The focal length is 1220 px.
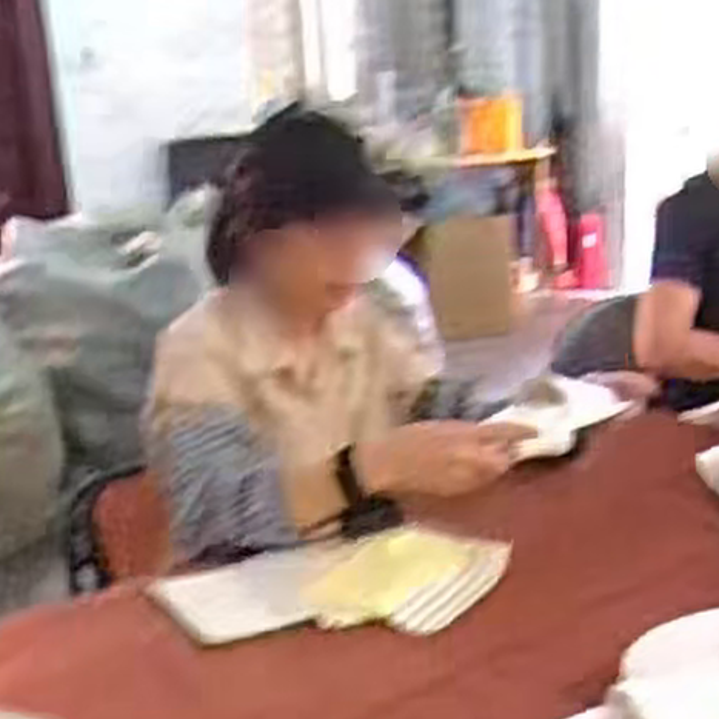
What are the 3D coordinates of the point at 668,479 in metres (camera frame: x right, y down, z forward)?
(0.360, 0.139, 1.389)

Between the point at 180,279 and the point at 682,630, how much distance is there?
204.5 centimetres

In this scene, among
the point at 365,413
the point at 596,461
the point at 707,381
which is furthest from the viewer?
the point at 707,381

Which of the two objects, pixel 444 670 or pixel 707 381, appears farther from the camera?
pixel 707 381

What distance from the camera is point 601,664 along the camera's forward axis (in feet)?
3.30

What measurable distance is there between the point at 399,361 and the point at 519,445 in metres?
0.42

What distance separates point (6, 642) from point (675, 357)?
4.375ft

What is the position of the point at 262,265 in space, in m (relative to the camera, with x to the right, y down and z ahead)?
(-0.115, -0.111, 1.479)

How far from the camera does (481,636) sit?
107.9 centimetres

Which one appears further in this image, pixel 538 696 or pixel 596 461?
pixel 596 461

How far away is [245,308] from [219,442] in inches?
9.06

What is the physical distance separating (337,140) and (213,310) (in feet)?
0.84

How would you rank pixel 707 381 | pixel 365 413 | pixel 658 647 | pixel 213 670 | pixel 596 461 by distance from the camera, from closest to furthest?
pixel 658 647 < pixel 213 670 < pixel 596 461 < pixel 365 413 < pixel 707 381

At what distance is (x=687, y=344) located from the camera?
2.11 metres

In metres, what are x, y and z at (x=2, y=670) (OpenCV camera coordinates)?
(-0.326, 0.284, 1.115)

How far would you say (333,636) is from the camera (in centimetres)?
110.3

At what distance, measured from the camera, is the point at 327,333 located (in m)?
1.60

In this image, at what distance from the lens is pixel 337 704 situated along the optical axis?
1025 mm

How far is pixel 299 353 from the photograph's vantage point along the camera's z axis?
62.23 inches

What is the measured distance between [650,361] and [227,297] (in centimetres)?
90.8

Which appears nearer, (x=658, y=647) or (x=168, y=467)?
(x=658, y=647)

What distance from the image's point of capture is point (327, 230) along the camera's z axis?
146.7 cm

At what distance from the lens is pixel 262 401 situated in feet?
4.74
